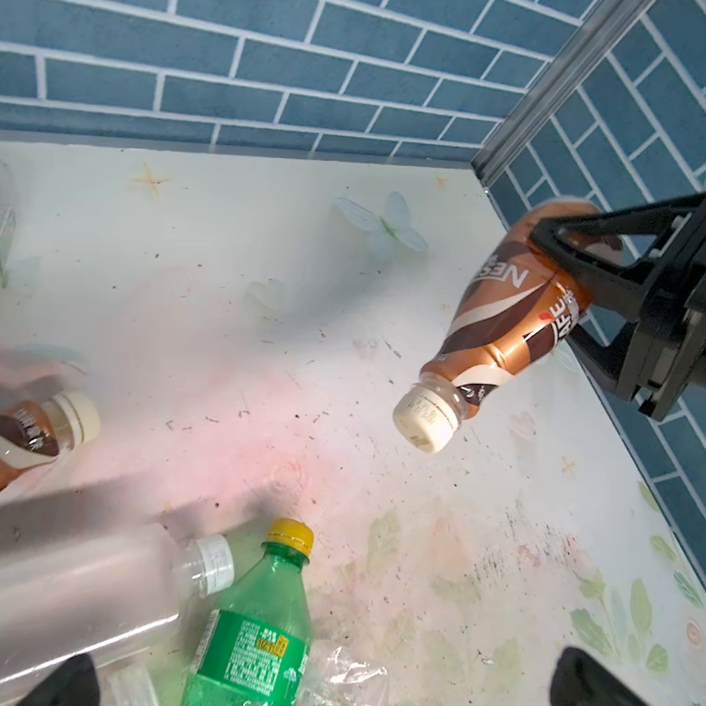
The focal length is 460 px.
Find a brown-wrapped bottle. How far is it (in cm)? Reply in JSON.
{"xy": [494, 338], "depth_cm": 23.6}
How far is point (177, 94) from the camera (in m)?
0.424
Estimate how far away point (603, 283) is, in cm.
23.3
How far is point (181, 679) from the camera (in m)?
0.278
